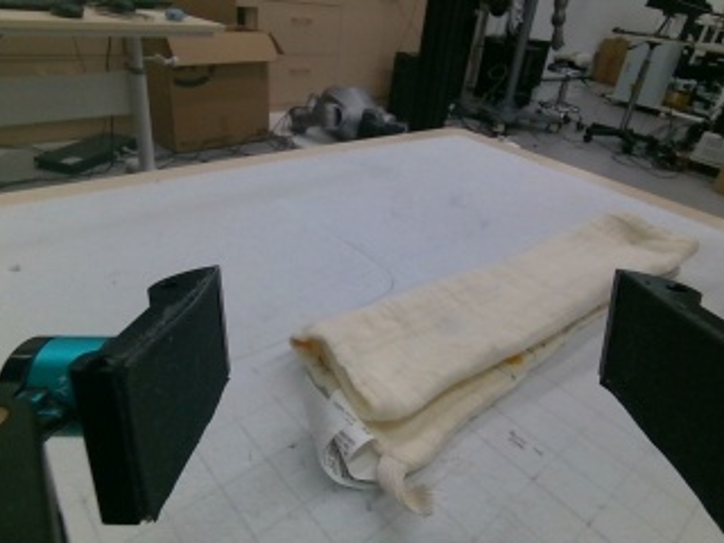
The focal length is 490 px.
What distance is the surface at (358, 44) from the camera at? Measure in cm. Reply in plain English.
The range from the camera to the surface at (358, 44) is 304.2 centimetres.
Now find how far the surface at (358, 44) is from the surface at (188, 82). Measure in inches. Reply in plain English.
Between the surface at (188, 82) and the surface at (358, 44), the distance is 51.7 inches.
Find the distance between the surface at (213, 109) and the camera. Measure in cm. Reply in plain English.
From where the picture was taken, the surface at (213, 109) is about 226.5 centimetres away.
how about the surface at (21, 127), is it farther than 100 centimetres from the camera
yes
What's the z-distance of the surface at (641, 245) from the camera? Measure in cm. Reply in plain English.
The surface at (641, 245) lies at roughly 36.3 centimetres from the camera.
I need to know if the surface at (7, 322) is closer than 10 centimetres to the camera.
no
